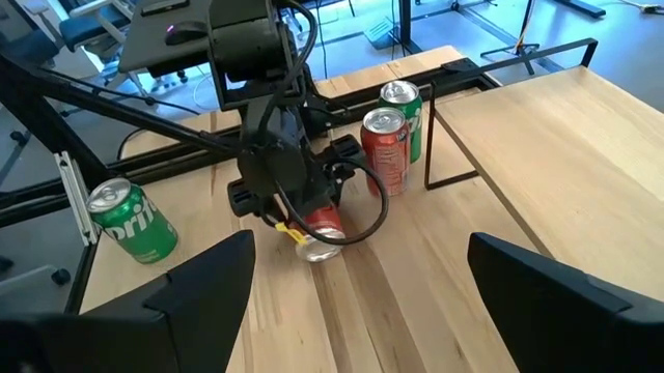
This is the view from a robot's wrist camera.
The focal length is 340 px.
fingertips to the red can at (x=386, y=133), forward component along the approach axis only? 0.322 metres
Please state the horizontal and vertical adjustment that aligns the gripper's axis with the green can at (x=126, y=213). 0.271 metres to the left, then 0.120 metres down
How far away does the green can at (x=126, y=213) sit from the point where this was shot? 0.408 metres
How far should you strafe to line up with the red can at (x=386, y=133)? 0.048 metres to the right
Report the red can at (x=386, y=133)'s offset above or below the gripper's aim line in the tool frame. 0.030 metres down
